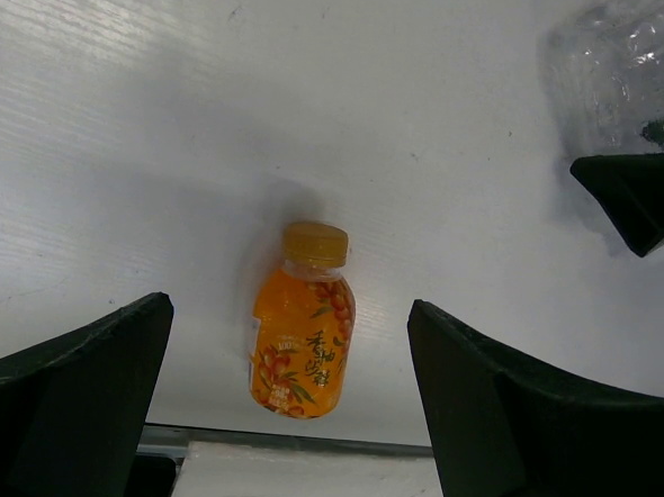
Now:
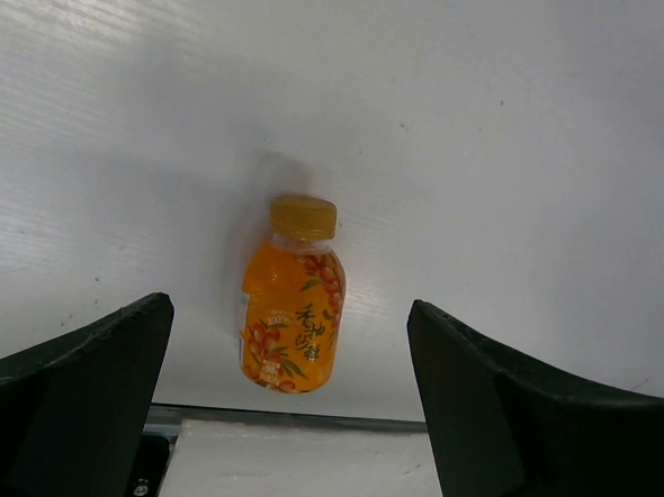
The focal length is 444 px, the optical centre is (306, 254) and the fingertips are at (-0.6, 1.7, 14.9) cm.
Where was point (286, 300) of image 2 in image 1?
[296, 326]
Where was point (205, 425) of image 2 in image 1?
[212, 447]
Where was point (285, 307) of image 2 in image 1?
[295, 333]
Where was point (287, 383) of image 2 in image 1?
[296, 409]
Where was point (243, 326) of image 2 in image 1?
[253, 351]
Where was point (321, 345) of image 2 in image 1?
[330, 371]
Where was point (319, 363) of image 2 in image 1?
[328, 389]
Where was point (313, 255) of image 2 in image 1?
[324, 282]
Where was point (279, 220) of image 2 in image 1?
[291, 247]
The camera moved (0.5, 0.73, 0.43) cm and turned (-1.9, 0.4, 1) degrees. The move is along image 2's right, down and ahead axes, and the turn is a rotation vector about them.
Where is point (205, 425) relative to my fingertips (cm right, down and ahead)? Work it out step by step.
In image 1: (212, 447)
Lens distortion: small
Without the rotation = (212, 447) rotated by (1.9, -0.4, -1) degrees = (213, 432)
Parallax in x = 213 - 205 = 8 px, too small to triangulate
Estimated depth ≈ 33.5 cm
Right of the camera = (x - centre x) × depth / focal length = (205 - 306) × 33.5 / 444 = -7.6 cm
Down from the camera = (y - centre y) × depth / focal length = (425 - 254) × 33.5 / 444 = 12.9 cm
Offset = (right, down, depth) - fingertips = (-7.6, 12.9, 33.5) - (-0.6, 1.7, 14.9) = (-7.0, 11.2, 18.6) cm
If I closed now, would that point be between the fingertips? no
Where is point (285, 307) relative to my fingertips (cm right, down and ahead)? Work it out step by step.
In image 1: (295, 333)
Lens distortion: small
Without the rotation = (295, 333) rotated by (1.9, -0.4, -1) degrees = (293, 318)
Parallax in y = 318 - 307 = 11 px
Pixels from centre = 318 - 254 = 64 px
Depth = (focal length × move down - pixels from centre × move ahead) / parallax = (444 × 0.73 - 64 × 0.43) / 11 = (324.12 - 27.52) / 11 = 296.6 / 11 = 27.0 cm
Right of the camera = (x - centre x) × depth / focal length = (285 - 306) × 27.0 / 444 = -1.3 cm
Down from the camera = (y - centre y) × depth / focal length = (307 - 254) × 27.0 / 444 = 3.2 cm
Offset = (right, down, depth) - fingertips = (-1.3, 3.2, 27.0) - (-0.6, 1.7, 14.9) = (-0.7, 1.5, 12.1) cm
If I closed now, would that point be between the fingertips? no
